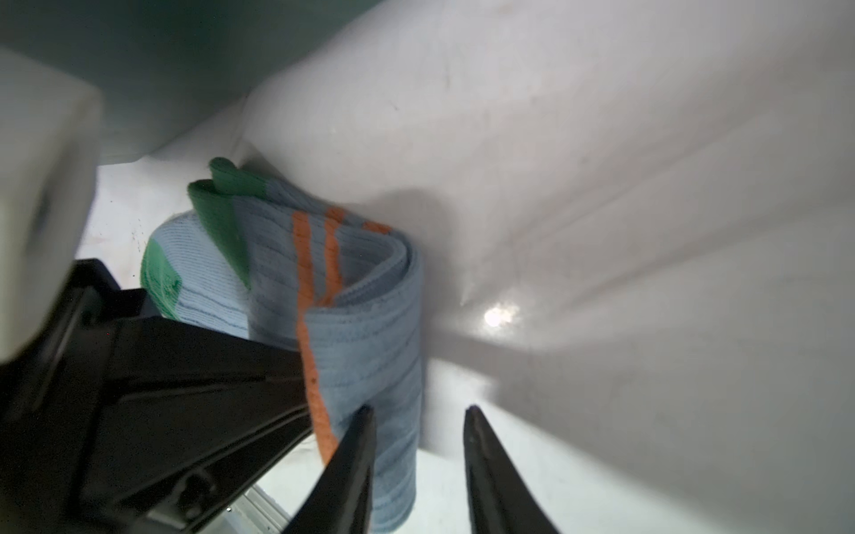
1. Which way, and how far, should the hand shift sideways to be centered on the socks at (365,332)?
1.4 centimeters to the left.
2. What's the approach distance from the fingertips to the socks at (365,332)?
0.7 centimeters.
